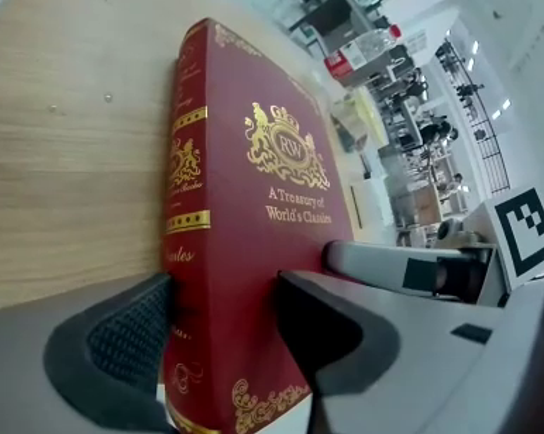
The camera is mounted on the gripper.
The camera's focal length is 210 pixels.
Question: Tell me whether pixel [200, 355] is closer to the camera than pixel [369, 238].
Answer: yes

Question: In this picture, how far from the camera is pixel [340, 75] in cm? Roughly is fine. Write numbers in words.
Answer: forty-four centimetres

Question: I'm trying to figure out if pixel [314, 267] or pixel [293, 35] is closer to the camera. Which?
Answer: pixel [314, 267]

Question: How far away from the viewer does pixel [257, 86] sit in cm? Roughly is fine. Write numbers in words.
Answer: thirteen centimetres

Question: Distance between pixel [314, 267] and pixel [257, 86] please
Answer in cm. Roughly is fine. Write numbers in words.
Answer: twelve centimetres

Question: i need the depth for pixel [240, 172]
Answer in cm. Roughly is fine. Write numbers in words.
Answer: eleven centimetres

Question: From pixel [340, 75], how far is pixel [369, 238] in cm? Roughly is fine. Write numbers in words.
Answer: thirty-eight centimetres

